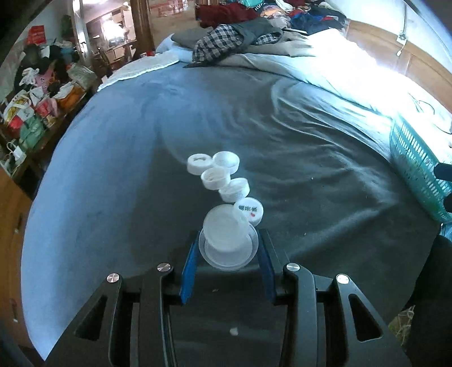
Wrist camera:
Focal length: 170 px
Prompt: How far into the scene is the small white cap @ [200, 162], counting from the camera?
(A) 12.9 in
(B) 7.7 in
(C) 21.8 in
Response: (B)

Prompt: What would you say the width of the small white cap @ [200, 162] is?
(A) 0.7 in
(B) 1.2 in
(C) 2.1 in
Response: (B)

Prompt: Depth of the grey bedspread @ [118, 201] from the viewer?
(A) 17.9 in
(B) 4.6 in
(C) 11.4 in
(D) 7.2 in
Response: (D)

